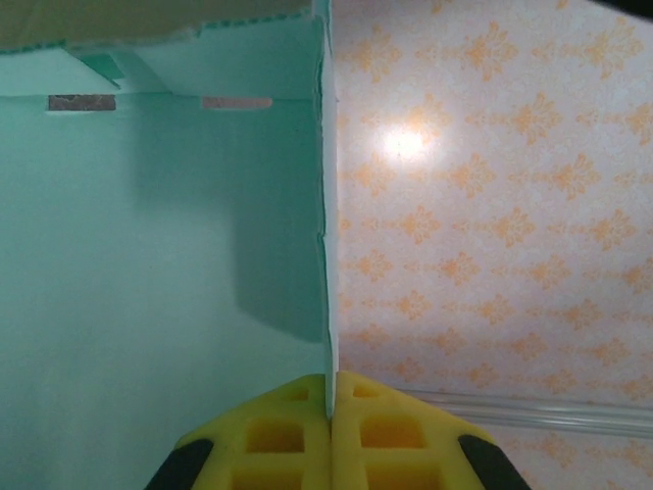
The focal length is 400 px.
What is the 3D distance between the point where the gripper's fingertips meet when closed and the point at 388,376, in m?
0.657

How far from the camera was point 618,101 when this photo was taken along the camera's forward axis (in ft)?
1.439

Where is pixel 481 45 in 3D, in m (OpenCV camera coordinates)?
(0.163, -0.213, 0.429)

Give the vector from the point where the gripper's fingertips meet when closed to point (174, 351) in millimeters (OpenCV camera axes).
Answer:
(-43, -5, 16)

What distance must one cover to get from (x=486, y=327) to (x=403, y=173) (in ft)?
0.951

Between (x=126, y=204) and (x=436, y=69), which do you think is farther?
(x=436, y=69)

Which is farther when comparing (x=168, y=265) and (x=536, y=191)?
(x=536, y=191)

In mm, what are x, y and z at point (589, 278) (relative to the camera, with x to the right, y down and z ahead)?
(362, 51, 554)

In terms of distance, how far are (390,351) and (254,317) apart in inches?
23.84

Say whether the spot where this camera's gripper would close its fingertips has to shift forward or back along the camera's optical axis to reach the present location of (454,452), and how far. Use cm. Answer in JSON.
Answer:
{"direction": "back", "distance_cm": 3.4}

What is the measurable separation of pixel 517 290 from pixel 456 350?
5.79 inches

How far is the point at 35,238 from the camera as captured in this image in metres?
0.109

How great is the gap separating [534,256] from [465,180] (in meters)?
0.153

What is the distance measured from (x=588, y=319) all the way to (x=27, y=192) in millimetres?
682

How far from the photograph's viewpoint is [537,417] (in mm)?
670

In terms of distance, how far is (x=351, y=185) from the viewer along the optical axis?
1.745 feet

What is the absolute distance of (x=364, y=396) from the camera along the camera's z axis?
0.258 feet

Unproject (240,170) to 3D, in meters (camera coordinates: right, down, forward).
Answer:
(-0.025, -0.019, 0.110)

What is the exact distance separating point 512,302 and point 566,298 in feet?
0.244

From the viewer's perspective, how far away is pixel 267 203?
109 mm

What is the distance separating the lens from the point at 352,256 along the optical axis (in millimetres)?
590

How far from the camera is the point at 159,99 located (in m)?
0.109

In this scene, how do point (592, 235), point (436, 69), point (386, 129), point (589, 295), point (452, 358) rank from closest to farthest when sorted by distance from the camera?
1. point (436, 69)
2. point (386, 129)
3. point (592, 235)
4. point (589, 295)
5. point (452, 358)

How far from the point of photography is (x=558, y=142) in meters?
0.469

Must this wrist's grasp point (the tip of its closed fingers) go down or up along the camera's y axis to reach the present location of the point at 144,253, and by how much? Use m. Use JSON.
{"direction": "up", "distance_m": 0.032}

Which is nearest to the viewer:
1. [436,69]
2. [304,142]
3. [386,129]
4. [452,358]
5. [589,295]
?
[304,142]

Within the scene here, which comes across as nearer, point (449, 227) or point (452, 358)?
point (449, 227)
